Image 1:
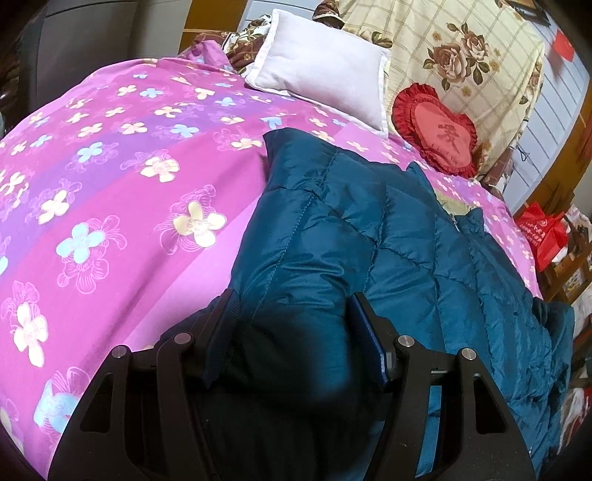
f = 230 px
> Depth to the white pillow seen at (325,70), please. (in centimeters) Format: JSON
{"value_cm": 46.9}
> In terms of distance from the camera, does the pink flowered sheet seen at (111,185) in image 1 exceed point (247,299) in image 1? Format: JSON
{"value": true}
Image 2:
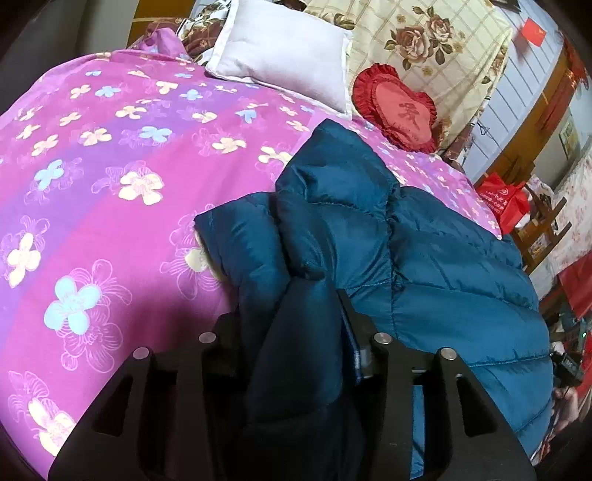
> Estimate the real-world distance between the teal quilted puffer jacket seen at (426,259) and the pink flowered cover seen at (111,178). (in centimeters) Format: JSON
{"value_cm": 24.8}
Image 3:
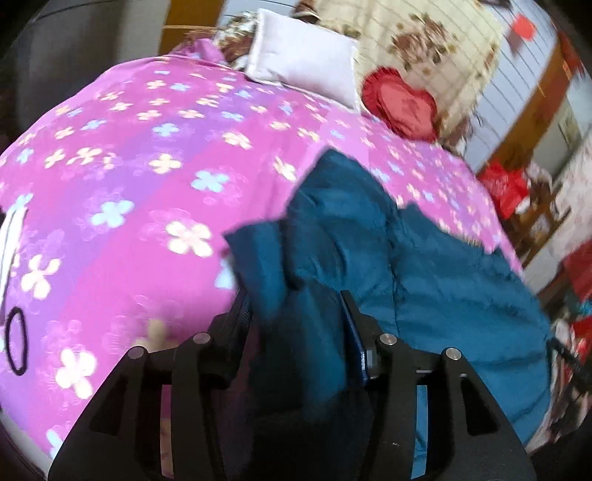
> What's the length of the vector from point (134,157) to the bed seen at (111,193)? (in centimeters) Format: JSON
{"value_cm": 6.5}
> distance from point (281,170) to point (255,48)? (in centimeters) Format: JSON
{"value_cm": 58.7}
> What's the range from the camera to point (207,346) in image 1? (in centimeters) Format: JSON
{"value_cm": 7.0}
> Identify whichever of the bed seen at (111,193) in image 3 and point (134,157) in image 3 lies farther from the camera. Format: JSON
{"value": "point (134,157) in image 3"}
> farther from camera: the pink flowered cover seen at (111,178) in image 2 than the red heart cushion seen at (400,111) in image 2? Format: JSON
{"value": false}
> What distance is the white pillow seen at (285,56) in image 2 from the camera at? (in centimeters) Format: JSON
{"value_cm": 42.4}
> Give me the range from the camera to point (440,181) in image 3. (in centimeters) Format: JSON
{"value_cm": 55.8}
